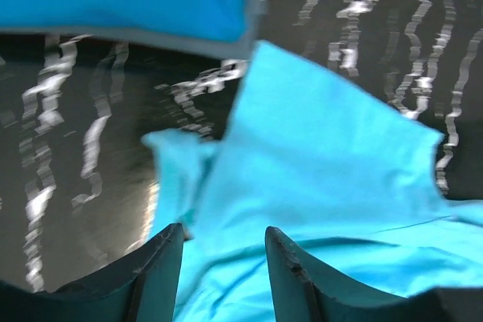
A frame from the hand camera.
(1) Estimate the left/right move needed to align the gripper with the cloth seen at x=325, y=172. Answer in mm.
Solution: 80mm to the right
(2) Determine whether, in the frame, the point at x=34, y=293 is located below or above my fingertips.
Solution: below
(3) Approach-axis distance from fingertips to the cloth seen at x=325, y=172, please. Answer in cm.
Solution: around 9.5cm
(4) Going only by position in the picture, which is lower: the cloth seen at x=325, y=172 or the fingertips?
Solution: the fingertips
